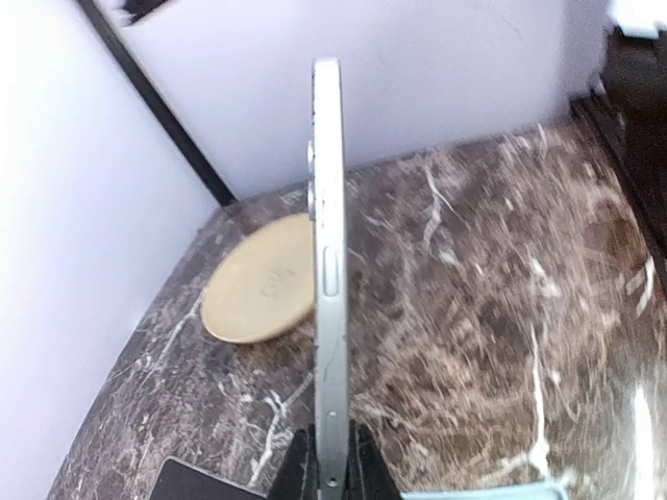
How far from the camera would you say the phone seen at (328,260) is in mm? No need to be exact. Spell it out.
seventy-seven millimetres
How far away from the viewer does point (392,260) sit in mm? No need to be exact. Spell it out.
three hundred seventy-one millimetres
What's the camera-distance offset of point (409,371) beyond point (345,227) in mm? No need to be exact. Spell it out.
one hundred ninety-four millimetres
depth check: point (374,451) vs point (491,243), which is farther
point (491,243)
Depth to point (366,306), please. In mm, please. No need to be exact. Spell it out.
three hundred forty-four millimetres
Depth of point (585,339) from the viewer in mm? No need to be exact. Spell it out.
two hundred ten millimetres
